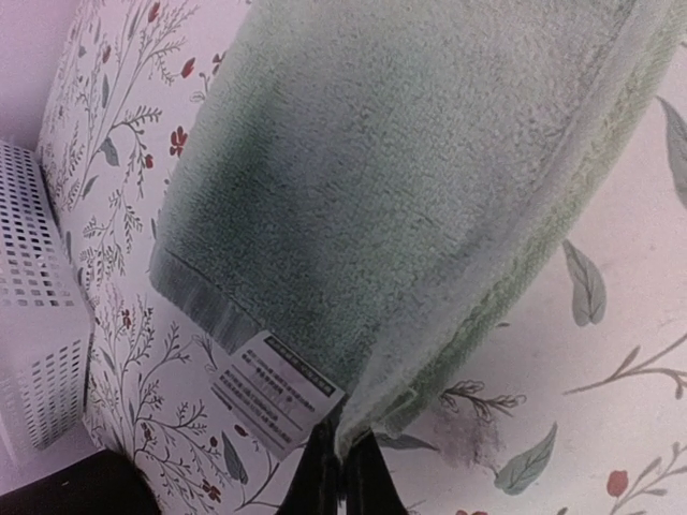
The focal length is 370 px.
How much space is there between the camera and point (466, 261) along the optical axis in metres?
0.099

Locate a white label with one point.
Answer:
(275, 393)

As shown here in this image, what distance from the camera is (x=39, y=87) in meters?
0.314

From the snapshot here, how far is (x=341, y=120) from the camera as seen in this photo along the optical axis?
0.115 meters

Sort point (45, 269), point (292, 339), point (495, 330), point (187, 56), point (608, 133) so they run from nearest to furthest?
point (608, 133) → point (495, 330) → point (292, 339) → point (187, 56) → point (45, 269)

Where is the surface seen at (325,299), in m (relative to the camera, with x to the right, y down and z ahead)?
(-0.005, 0.016, 0.126)

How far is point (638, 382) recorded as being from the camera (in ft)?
0.243

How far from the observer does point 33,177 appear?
29.7 centimetres

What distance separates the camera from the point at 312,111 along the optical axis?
4.71 inches

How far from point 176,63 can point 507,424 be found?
217 millimetres

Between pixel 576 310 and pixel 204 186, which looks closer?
pixel 576 310

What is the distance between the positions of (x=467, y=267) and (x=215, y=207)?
0.106 metres

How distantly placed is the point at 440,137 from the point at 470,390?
7.6 centimetres

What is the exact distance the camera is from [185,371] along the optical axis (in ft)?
0.595

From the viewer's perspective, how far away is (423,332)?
10.7cm

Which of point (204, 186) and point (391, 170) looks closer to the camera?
point (391, 170)

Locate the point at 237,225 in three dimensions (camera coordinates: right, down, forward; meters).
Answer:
(-0.042, -0.011, 0.144)

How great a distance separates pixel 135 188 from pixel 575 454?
24.2cm
